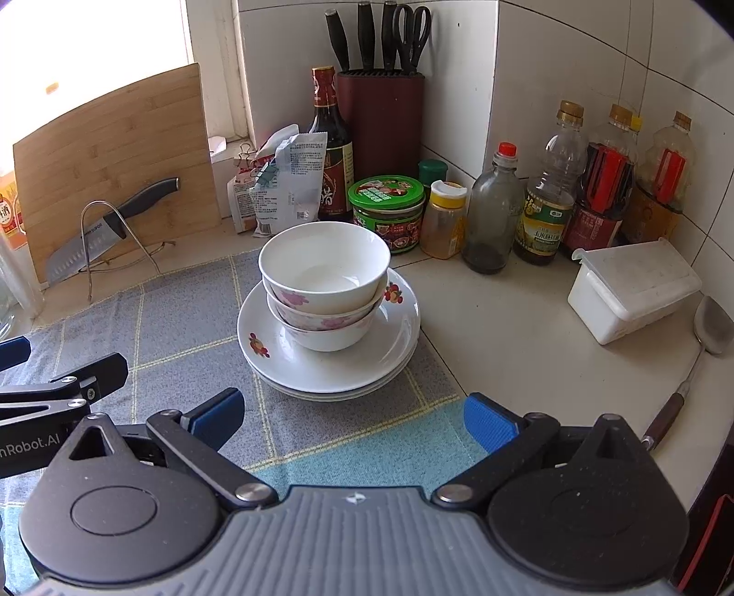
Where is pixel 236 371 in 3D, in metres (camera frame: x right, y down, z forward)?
(-0.124, 0.061, 0.342)

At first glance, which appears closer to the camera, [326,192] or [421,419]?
[421,419]

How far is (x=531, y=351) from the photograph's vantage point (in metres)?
0.346

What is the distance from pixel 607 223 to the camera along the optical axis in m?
0.379

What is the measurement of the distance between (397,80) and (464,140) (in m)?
0.127

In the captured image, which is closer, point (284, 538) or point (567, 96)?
point (284, 538)

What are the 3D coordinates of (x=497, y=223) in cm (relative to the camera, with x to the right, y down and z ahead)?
(17.5, -11.0, 38.1)

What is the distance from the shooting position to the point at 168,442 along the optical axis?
0.225ft

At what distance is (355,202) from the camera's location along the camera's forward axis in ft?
1.399

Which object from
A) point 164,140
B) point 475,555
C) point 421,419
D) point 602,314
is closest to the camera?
point 475,555

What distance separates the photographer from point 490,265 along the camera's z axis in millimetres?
423

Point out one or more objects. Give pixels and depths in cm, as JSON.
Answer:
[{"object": "knife block", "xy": [380, 124], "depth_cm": 44.0}]

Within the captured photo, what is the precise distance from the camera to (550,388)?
31.2 cm

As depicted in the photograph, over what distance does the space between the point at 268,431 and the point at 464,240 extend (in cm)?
33.7

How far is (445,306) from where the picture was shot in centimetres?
39.7

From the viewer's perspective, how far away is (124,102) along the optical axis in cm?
33.3

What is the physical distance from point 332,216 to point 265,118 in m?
0.200

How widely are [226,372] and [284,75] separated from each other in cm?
44.4
